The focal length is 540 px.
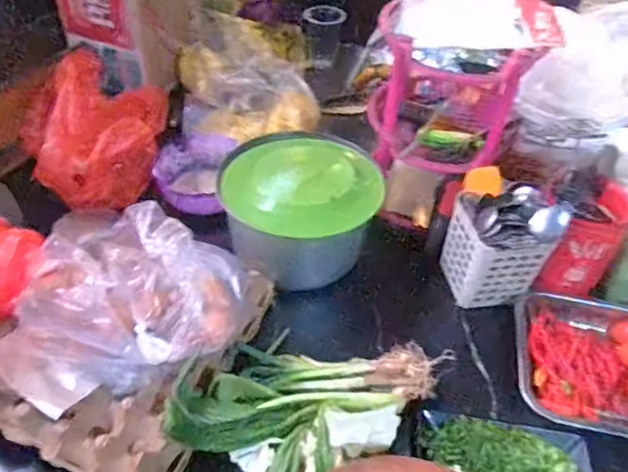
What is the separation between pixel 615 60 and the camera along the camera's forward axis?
804mm

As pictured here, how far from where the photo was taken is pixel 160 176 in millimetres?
856

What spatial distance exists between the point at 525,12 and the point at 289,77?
459 mm

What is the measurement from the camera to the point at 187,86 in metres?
1.035

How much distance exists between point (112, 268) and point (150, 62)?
55.0 cm

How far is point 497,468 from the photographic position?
1.945ft

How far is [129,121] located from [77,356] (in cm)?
43.3

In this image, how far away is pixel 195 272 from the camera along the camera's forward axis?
586 mm

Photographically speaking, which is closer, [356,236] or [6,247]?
[6,247]

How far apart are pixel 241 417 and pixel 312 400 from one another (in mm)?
84

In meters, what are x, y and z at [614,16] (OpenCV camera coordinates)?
(0.416, -0.304, 0.768)

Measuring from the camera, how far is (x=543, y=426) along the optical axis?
65.1 centimetres

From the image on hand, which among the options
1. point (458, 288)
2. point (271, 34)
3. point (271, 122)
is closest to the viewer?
point (458, 288)

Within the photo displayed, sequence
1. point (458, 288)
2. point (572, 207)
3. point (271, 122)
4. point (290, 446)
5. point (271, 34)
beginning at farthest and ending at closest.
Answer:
point (271, 34), point (271, 122), point (458, 288), point (572, 207), point (290, 446)

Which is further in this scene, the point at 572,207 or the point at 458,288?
the point at 458,288

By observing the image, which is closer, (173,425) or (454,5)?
(173,425)

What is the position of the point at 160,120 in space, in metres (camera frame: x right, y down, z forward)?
(-0.289, -0.217, 1.000)

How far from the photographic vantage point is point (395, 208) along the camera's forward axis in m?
0.844

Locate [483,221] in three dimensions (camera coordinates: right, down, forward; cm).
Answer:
(21.7, -1.9, 70.5)

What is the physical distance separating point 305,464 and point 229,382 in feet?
0.397

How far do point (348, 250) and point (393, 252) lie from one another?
0.075 metres

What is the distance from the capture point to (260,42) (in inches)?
44.68

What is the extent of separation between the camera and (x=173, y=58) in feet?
3.425
